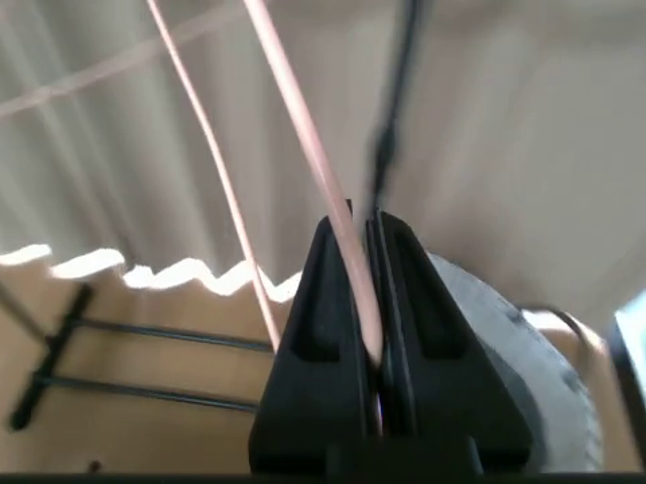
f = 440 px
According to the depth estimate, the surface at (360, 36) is 691 mm from the camera.
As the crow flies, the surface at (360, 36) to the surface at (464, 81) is 205 mm.
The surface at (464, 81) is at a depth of 758 mm.
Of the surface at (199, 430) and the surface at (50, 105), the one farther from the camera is the surface at (199, 430).
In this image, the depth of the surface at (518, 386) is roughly 781 mm.
